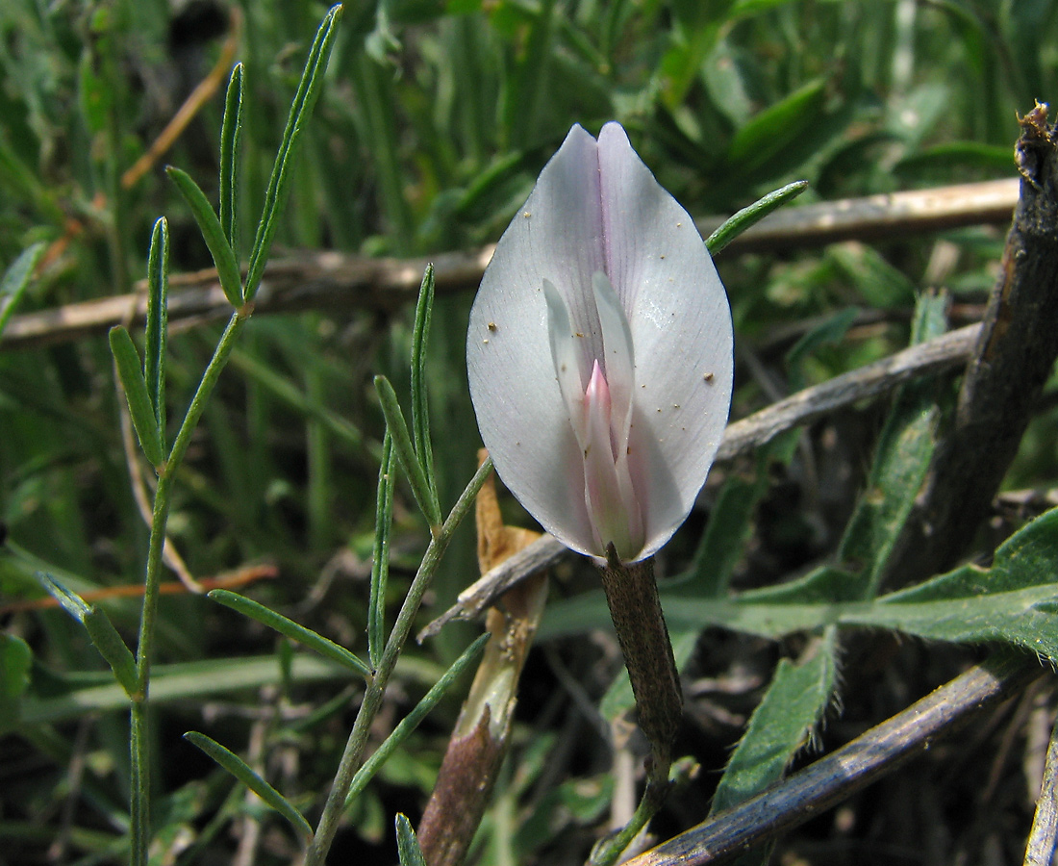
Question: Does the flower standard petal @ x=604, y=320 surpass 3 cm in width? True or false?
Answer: false

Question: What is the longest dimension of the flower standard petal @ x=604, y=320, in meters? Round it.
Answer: It measures roughly 0.02 m.

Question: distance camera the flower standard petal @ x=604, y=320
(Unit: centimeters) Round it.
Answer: The flower standard petal @ x=604, y=320 sits about 6 cm away.

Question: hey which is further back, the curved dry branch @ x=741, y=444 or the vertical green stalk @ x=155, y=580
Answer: I think the curved dry branch.

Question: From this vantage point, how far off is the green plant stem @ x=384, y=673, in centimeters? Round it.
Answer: Approximately 7 cm.

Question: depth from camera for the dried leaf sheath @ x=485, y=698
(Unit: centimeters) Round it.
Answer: Its depth is about 8 cm.

